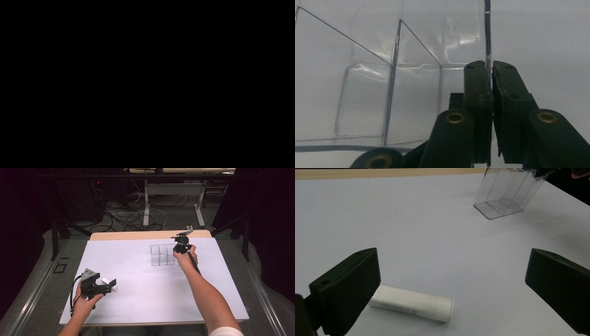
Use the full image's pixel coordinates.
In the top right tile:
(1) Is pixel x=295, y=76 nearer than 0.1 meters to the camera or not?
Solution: No
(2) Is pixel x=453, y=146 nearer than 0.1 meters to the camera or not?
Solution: Yes
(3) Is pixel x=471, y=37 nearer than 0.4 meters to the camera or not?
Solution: Yes
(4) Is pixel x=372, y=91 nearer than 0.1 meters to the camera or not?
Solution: No
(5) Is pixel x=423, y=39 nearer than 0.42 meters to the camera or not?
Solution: Yes
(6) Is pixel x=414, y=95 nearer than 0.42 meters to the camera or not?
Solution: Yes
